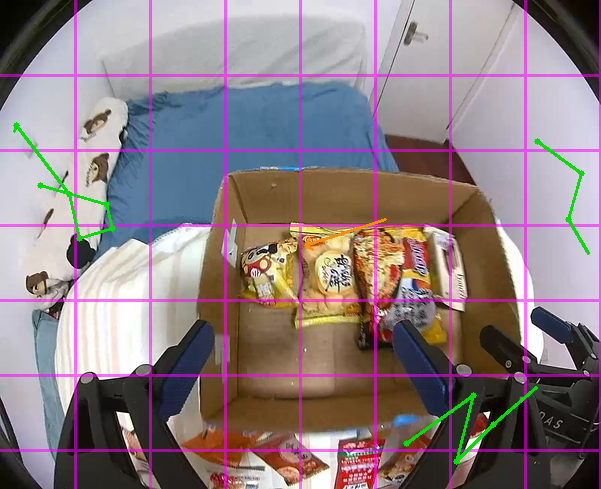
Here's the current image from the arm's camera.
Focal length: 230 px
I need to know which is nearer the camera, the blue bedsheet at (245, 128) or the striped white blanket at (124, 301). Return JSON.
{"estimate": "striped white blanket"}
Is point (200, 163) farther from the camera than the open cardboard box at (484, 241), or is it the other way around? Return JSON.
{"estimate": "point (200, 163)"}
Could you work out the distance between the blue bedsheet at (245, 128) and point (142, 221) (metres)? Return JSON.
{"estimate_m": 0.548}
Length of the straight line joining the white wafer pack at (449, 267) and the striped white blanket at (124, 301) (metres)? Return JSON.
{"estimate_m": 0.432}
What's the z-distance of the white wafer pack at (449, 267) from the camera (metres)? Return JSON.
{"estimate_m": 0.261}
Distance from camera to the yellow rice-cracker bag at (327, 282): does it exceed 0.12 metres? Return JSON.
{"estimate": true}
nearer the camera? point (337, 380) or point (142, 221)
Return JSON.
{"estimate": "point (337, 380)"}
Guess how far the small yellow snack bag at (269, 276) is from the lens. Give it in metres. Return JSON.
{"estimate_m": 0.247}
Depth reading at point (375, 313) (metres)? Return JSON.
{"estimate_m": 0.245}
